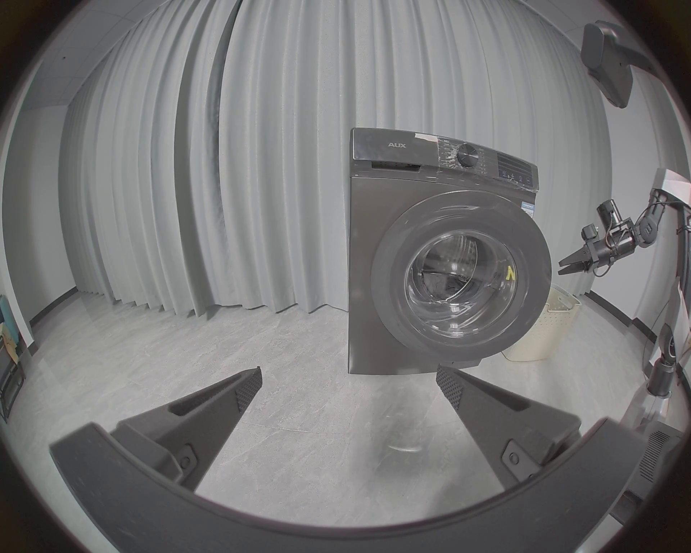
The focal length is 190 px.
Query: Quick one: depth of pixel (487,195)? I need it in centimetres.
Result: Pixel (487,195) sits about 32.9 cm away.
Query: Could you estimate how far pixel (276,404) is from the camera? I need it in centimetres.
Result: I'd estimate 58.5 cm.
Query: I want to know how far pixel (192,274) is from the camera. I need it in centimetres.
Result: About 86.8 cm from the camera.
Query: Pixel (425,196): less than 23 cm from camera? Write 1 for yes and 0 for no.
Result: 0
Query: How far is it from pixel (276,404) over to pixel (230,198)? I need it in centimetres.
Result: Close to 99.1 cm.
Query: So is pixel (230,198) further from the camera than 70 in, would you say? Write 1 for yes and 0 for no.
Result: 0
